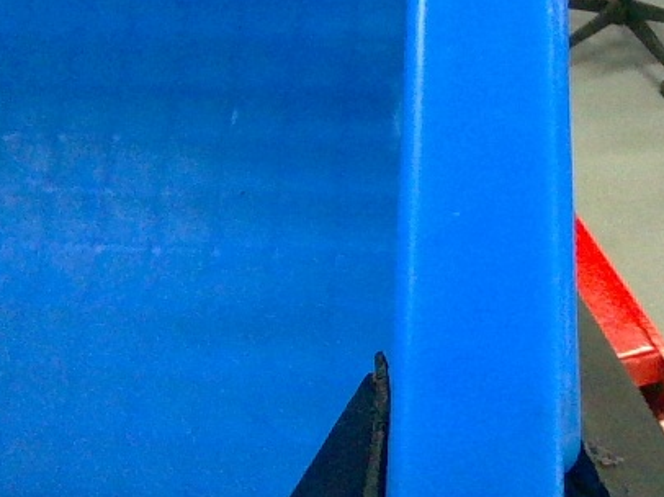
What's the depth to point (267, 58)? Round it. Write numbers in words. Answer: Twenty-five centimetres.
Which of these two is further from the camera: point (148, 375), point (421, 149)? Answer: Point (148, 375).
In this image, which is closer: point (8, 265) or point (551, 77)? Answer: Point (551, 77).
